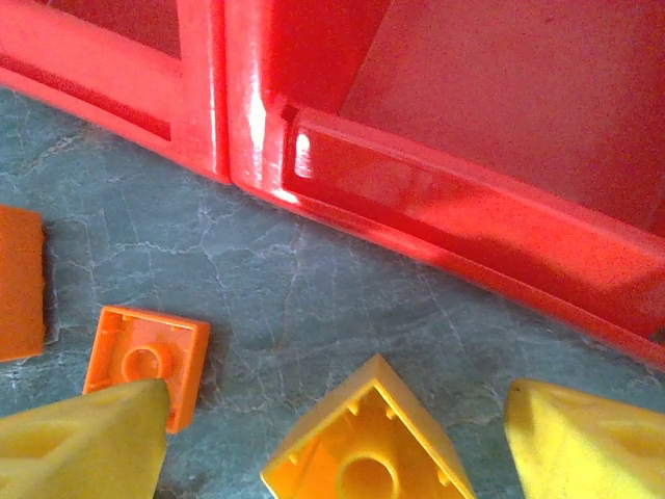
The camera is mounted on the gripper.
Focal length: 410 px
If the robot picked up the orange brick at (22, 236), which horizontal direction would it need to carry it to reach the orange square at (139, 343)? Right.
If the robot picked up the orange square, which way would it have to carry it in the image to reach the orange brick at (22, 236), down or up? Up.
Picture the gripper moving 11 cm forward the way it points: would its fingertips end up short of the orange brick at (22, 236)? Yes or no? No.
